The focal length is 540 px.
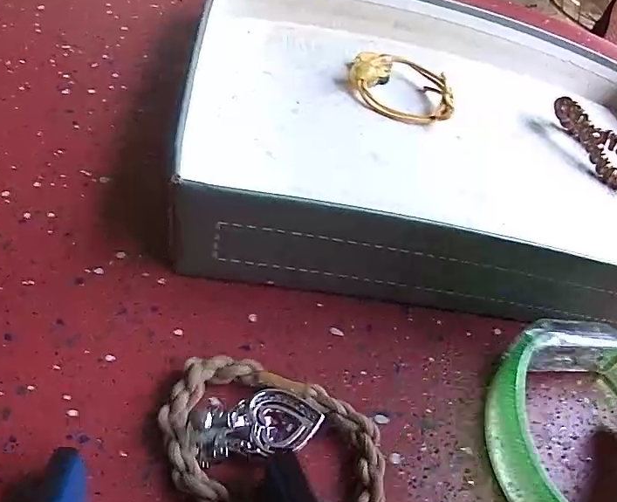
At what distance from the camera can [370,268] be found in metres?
0.157

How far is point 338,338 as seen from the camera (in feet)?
0.515

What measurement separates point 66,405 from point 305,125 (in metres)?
0.149

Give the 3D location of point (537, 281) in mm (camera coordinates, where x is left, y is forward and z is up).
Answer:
(-74, 161, -7)

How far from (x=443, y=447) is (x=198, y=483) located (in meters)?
0.068

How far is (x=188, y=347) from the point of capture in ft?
0.473

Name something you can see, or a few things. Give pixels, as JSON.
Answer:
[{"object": "braided bracelet", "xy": [183, 436]}]

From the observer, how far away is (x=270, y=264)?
156mm

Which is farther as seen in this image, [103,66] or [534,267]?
[103,66]

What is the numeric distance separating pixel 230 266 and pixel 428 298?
6.3cm

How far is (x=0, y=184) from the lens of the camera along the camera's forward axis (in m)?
0.174

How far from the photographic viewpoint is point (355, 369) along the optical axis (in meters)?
0.151

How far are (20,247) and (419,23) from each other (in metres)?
0.260

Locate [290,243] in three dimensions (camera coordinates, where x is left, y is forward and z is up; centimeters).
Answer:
(0.5, 15.0, 0.2)

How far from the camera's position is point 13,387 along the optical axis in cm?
12.4

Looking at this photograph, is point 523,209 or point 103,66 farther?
point 103,66

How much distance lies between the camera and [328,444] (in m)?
0.133

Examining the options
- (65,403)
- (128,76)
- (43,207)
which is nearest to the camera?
(65,403)
